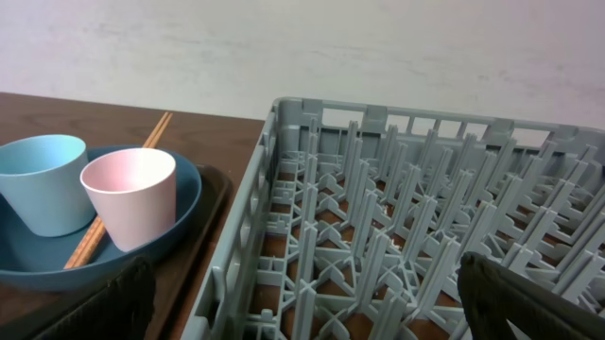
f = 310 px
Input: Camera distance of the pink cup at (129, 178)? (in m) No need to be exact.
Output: 0.31 m, roughly.
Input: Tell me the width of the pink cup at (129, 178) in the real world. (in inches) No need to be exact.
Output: About 3 in, judging by the image.
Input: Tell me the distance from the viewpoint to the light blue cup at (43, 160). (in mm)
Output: Roughly 310 mm from the viewpoint.
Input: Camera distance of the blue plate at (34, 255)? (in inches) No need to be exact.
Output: Around 11 in.
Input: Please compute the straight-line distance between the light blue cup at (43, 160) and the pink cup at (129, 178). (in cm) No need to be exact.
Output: Best guess: 9 cm.
